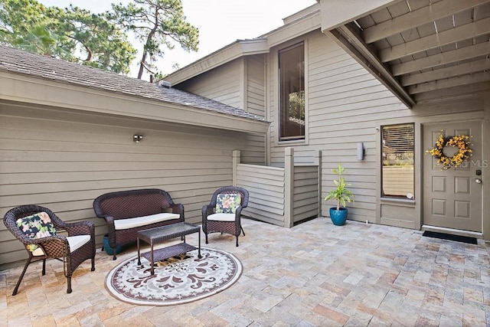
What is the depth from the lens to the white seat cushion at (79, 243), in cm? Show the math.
Edges: (68, 244), (90, 238)
Physical span parallel to the image plane ≈ 27.9 cm
Span in the image = √((90 − 68)² + (244 − 238)²) = 23 px
Focal length ≈ 240 px
Depth = focal length × physical span / span in the image = 240 × 27.9 / 23 = 291.1 cm
